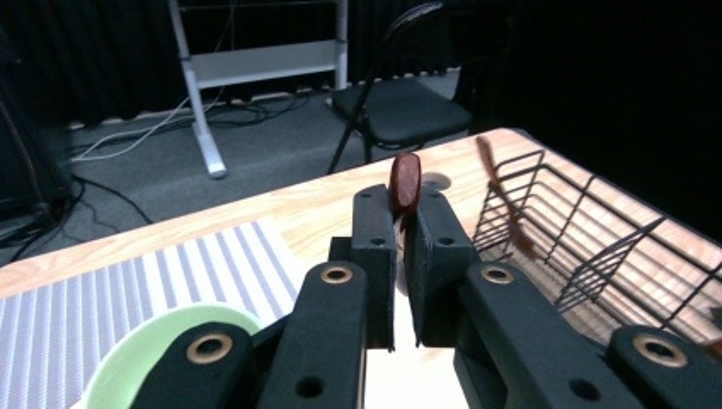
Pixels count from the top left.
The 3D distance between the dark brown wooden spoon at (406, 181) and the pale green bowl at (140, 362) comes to 284 mm.
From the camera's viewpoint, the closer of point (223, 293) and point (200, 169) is point (223, 293).
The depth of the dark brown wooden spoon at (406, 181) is 95 mm.
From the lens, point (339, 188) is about 541 mm away.
